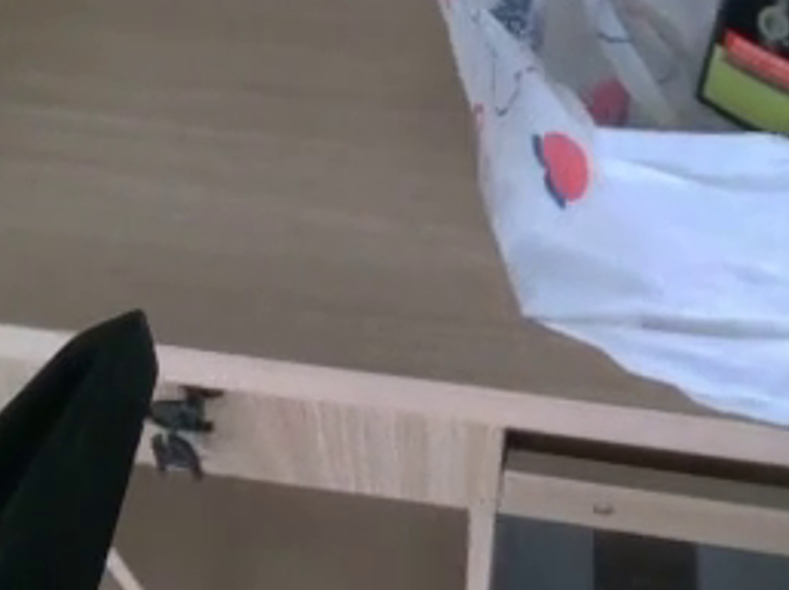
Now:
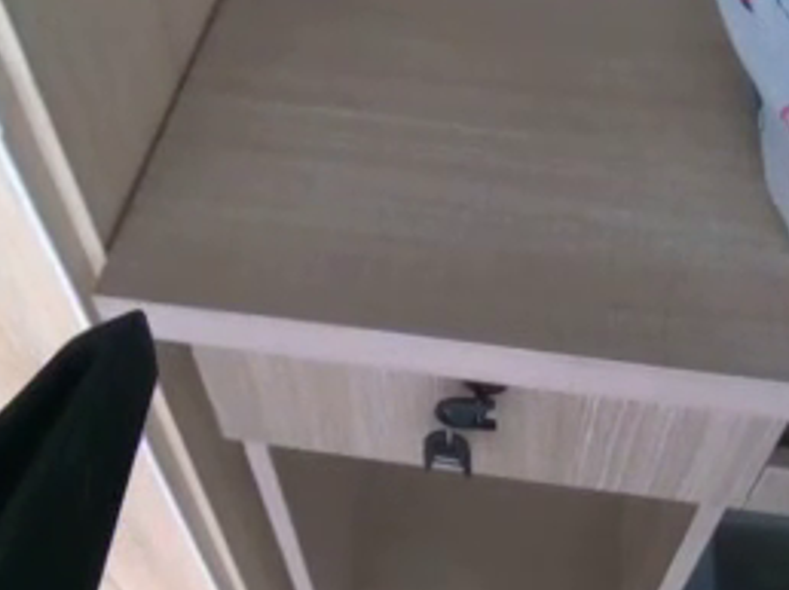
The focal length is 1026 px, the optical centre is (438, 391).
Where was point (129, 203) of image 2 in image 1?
out of view
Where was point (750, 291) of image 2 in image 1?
[450, 293]
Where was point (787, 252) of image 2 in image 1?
[496, 253]
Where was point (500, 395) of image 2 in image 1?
[216, 399]
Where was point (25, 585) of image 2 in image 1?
on the gripper
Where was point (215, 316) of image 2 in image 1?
out of view
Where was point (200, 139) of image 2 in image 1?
out of view
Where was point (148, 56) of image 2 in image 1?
out of view
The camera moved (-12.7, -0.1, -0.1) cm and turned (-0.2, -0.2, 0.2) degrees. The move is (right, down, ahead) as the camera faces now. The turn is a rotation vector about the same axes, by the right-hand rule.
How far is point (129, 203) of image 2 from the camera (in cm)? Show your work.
Match in image 1: out of view, so can't triangulate
Estimated depth ≈ 46.7 cm
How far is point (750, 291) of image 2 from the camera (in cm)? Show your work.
Match in image 1: (450, 293)
Lens distortion: small
Corrected for the turn = (450, 293) rotated by (0.2, 0.2, -0.2) degrees = (453, 289)
Shift in x = 453 - 750 = -297 px
Pixels from centre = 453 - 438 = 15 px
Depth = (focal length × move right - pixels from centre × move ahead) / shift = (1026 × (-12.7) - 15 × (-0.1)) / (-297) = (-13030.2 - (-1.5)) / (-297) = -13028.7 / (-297) = 43.9 cm
